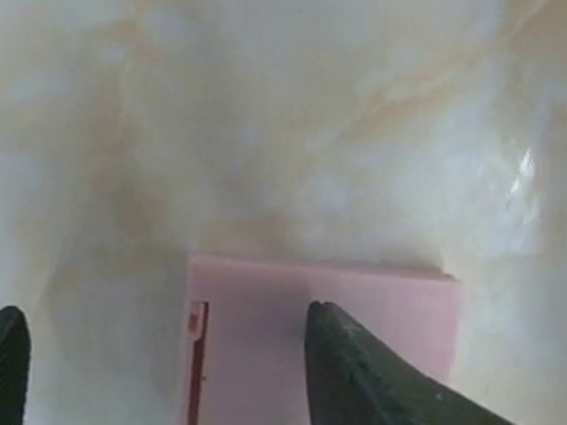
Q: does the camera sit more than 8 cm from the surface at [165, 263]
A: Yes.
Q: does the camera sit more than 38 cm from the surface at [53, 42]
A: No.
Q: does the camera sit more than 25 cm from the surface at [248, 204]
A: No.
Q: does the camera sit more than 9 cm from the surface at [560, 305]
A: Yes.
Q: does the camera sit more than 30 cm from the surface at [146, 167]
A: No.
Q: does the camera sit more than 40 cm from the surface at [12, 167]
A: No.
